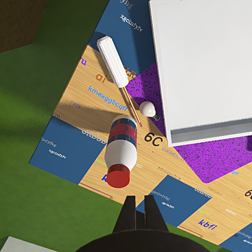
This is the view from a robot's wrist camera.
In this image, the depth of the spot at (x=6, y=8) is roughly 629 mm.
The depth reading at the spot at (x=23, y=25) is 783 mm.
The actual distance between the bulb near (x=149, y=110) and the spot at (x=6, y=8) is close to 600 mm.
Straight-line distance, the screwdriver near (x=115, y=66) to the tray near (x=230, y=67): 183 mm.
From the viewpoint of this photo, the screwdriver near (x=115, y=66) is 301 mm away.
